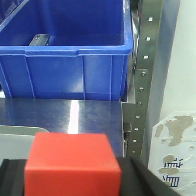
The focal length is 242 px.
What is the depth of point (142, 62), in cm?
66.6
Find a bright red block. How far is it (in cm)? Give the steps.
Pixel: (72, 185)
Endpoints: (24, 183), (120, 183)
Span in the image = 120 − 24 = 96 px
Physical span ≈ 3.3 cm
Distance = focal length × physical span ÷ span in the image = 242 × 3.3 ÷ 96 = 8.3 cm
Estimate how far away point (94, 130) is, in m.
0.500
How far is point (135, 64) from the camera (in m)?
0.673
